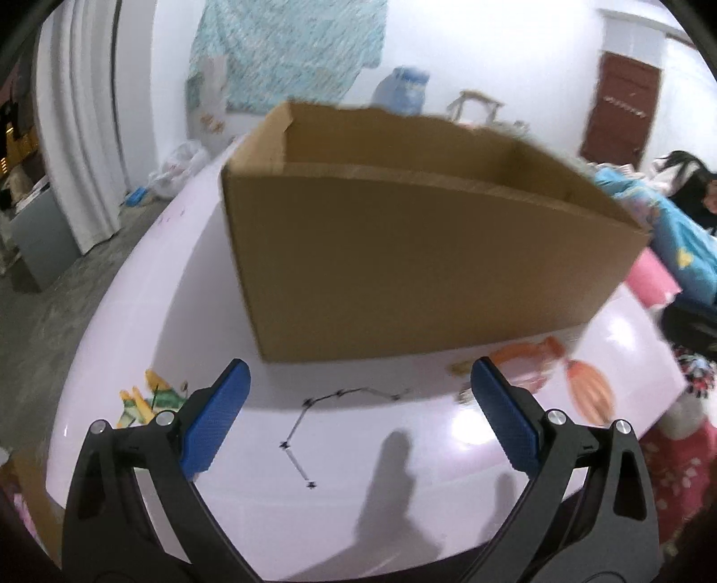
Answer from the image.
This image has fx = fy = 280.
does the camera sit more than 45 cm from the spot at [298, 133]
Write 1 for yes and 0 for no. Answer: 0
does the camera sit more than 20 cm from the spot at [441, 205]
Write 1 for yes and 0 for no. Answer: 0
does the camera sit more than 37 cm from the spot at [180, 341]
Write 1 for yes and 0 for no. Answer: 0
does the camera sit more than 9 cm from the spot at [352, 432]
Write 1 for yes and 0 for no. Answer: 1
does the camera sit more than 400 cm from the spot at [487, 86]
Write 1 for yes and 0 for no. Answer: 0
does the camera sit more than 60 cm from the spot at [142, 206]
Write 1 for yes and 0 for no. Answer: 1
